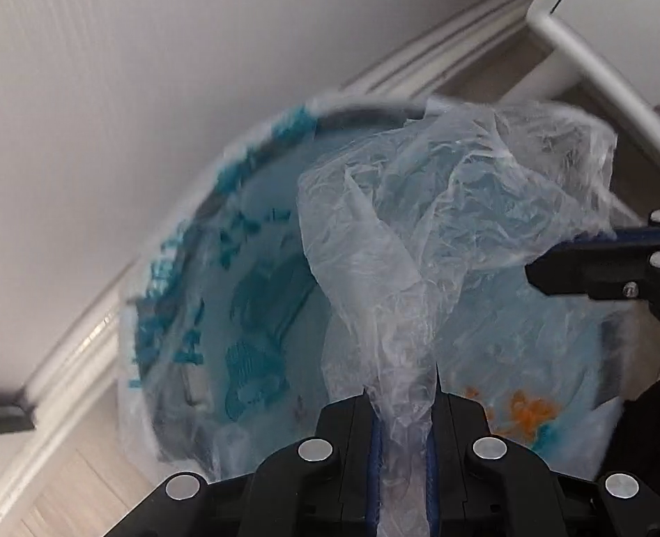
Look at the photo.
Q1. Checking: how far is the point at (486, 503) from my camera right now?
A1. About 6.5 cm.

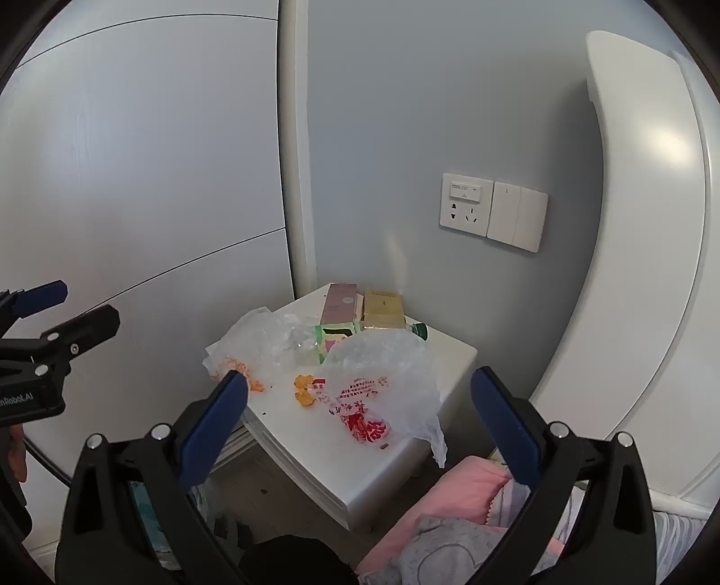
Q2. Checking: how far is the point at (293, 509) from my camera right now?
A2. About 60.6 cm.

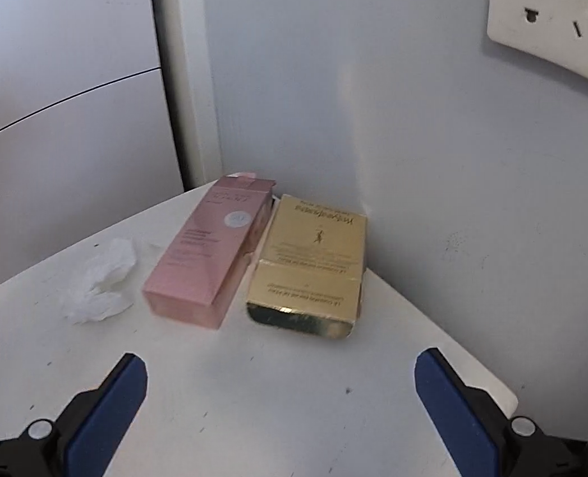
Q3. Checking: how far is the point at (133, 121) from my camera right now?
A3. About 41.0 cm.

